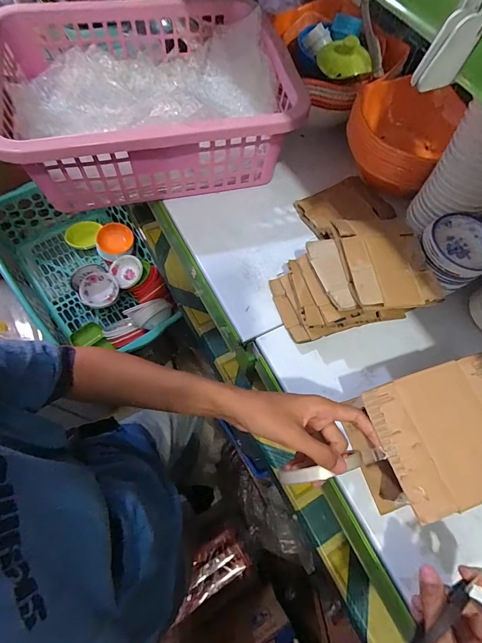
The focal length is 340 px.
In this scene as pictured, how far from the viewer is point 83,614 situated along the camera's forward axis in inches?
11.07

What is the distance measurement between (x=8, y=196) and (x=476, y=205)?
897mm

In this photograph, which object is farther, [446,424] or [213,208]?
[213,208]

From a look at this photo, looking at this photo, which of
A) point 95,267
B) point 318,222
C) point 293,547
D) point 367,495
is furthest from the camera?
point 95,267

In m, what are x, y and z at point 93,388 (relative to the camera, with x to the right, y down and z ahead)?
(-0.174, 0.079, 0.406)

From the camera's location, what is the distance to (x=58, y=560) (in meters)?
0.284

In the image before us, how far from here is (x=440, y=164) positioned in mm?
457

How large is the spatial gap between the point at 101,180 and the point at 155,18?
1.028 feet

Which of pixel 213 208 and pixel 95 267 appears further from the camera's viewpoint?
pixel 95 267

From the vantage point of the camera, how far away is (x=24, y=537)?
264 mm

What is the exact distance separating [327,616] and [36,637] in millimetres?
706

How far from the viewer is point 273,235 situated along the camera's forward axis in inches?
21.26

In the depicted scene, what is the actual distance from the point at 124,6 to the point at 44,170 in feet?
1.044

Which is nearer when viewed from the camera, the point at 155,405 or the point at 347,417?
the point at 347,417

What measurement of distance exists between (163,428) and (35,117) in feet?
1.924

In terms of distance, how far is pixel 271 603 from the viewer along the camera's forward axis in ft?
2.237

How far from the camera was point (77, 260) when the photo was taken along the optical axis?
0.906 meters

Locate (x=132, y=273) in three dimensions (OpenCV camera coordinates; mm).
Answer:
(-282, -125, 890)

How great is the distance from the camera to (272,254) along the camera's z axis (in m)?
0.525

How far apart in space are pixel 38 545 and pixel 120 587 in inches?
5.72

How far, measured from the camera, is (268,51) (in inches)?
20.44

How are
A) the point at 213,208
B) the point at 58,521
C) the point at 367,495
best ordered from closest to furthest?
the point at 58,521, the point at 367,495, the point at 213,208

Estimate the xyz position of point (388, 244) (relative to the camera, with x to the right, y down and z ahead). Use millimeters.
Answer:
(180, -94, 419)
